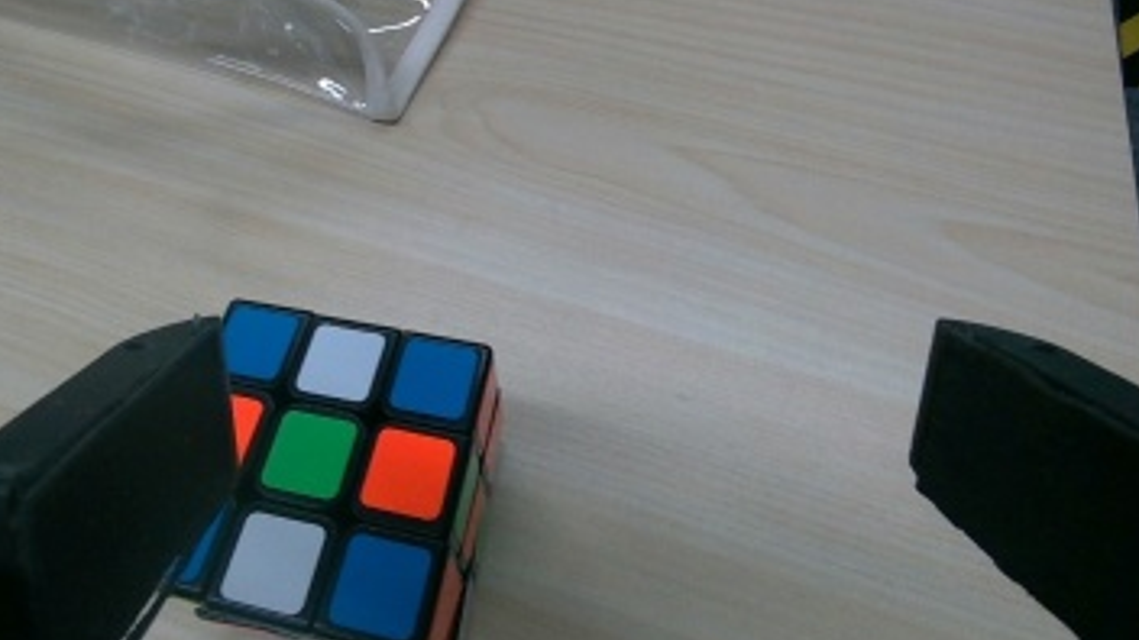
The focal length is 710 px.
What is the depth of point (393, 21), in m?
0.27
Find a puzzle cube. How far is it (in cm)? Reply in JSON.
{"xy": [328, 557], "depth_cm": 11.7}
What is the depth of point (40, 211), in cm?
22.9
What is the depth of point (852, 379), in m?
0.19
